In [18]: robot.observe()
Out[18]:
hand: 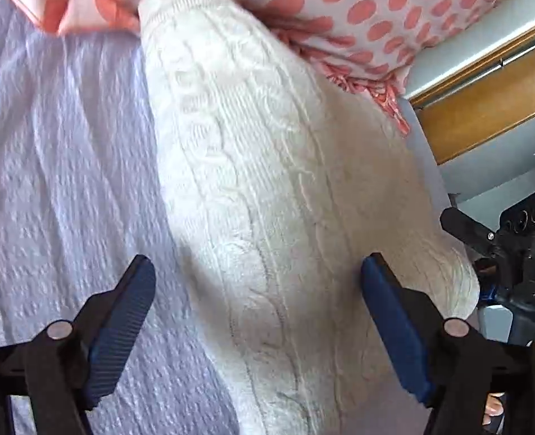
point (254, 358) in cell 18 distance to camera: 111 millimeters
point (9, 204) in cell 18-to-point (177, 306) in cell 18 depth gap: 40 millimeters
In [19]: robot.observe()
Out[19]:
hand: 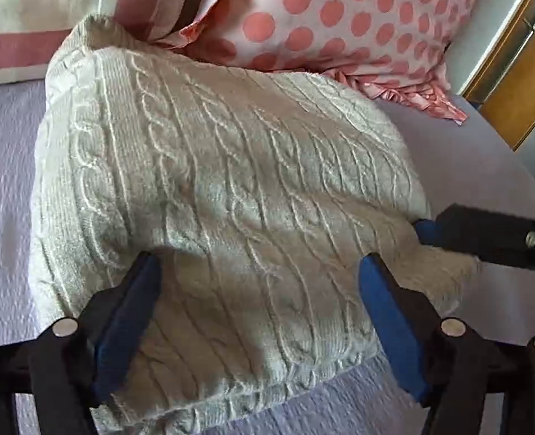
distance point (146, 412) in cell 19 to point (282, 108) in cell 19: 167 millimeters
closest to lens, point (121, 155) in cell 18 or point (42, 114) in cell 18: Point (42, 114) in cell 18
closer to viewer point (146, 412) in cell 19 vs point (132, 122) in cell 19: Point (146, 412) in cell 19
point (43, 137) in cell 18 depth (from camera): 114 millimeters
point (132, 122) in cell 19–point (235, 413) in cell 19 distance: 121 millimeters
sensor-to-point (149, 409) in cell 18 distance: 113 millimeters
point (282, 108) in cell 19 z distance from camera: 193 millimeters
